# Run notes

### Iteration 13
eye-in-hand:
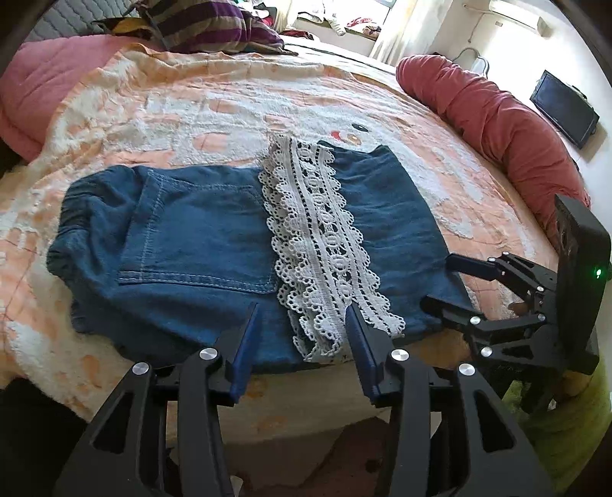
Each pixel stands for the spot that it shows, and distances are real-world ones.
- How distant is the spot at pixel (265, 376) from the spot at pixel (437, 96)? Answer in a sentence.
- The Euclidean distance from the spot at pixel (437, 96) to the spot at pixel (265, 376) measures 998 millimetres.
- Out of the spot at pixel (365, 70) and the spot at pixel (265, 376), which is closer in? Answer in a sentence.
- Of the spot at pixel (365, 70) and the spot at pixel (265, 376), nearest the camera position is the spot at pixel (265, 376).
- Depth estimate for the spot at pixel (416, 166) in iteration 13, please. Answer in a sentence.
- Relative to the camera, the spot at pixel (416, 166) in iteration 13 sits at a depth of 354 millimetres.
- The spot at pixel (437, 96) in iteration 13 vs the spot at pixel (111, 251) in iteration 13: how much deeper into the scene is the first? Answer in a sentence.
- Compared with the spot at pixel (111, 251) in iteration 13, the spot at pixel (437, 96) in iteration 13 is farther from the lens by 542 millimetres.

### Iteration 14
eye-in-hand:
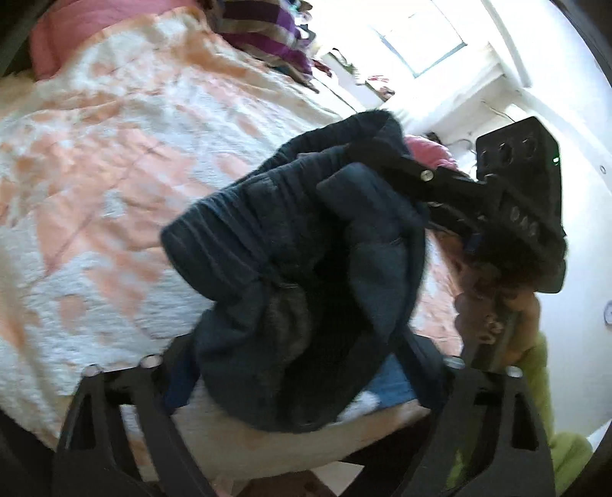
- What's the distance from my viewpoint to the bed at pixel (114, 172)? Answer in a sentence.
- The camera is separated from the bed at pixel (114, 172) by 137 millimetres.
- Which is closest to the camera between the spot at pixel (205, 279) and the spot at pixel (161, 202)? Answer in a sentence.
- Of the spot at pixel (205, 279) and the spot at pixel (161, 202), the lower depth value goes to the spot at pixel (205, 279).
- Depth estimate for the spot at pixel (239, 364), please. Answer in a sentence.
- Relative to the camera, the spot at pixel (239, 364) sits at a depth of 99 millimetres.
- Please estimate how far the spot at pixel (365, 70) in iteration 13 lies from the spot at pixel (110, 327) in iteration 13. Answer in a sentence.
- A straight line from the spot at pixel (365, 70) in iteration 13 to the spot at pixel (110, 327) in iteration 13 would be 1251 millimetres long.
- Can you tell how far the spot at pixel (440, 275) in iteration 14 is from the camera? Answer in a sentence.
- The distance from the camera to the spot at pixel (440, 275) in iteration 14 comes out to 600 millimetres.
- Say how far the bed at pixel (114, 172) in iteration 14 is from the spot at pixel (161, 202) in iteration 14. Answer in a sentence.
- Taking depth into account, the bed at pixel (114, 172) in iteration 14 and the spot at pixel (161, 202) in iteration 14 are 52 millimetres apart.
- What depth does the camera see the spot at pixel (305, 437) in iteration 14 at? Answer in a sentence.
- Along the camera's viewing axis, the spot at pixel (305, 437) in iteration 14 is 146 millimetres out.
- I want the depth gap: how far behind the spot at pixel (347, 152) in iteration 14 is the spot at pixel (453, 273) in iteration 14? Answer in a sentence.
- Along the optical axis, the spot at pixel (453, 273) in iteration 14 lies beyond the spot at pixel (347, 152) in iteration 14 by 651 millimetres.
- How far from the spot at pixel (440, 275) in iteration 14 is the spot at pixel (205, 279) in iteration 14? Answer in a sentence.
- The spot at pixel (205, 279) in iteration 14 and the spot at pixel (440, 275) in iteration 14 sit about 674 millimetres from each other.
